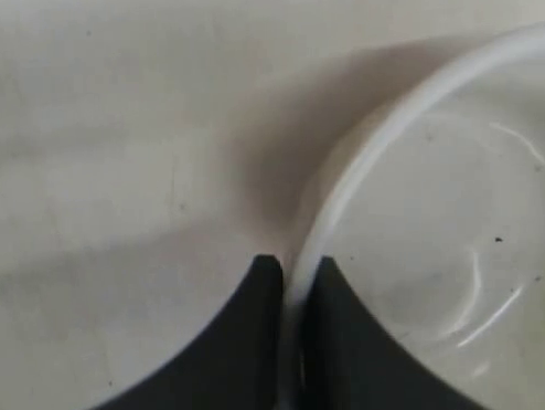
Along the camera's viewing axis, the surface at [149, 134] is 0.13 m out.
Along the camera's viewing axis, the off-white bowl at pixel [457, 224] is 0.16 m out.
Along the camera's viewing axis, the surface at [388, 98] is 0.15 m out.
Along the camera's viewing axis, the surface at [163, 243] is 0.15 m out.
